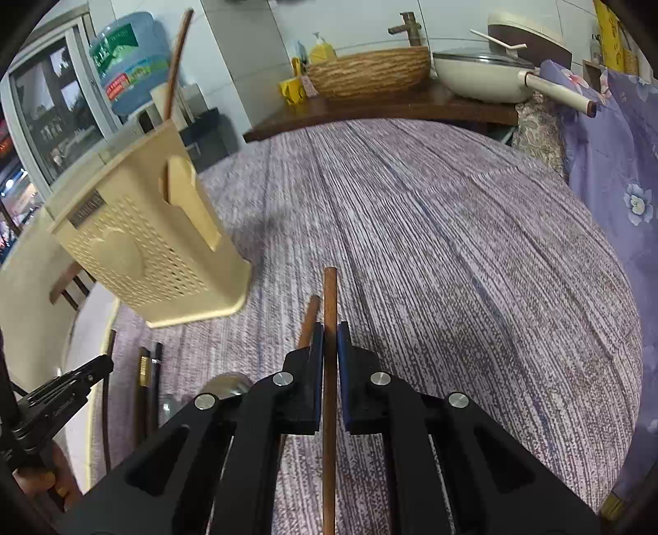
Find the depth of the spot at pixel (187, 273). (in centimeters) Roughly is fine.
17
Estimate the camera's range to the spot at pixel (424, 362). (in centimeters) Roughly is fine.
14
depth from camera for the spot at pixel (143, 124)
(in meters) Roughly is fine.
0.50
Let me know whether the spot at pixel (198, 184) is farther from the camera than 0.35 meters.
No
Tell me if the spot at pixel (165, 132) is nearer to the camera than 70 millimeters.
No
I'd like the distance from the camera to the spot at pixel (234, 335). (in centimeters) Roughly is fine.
19
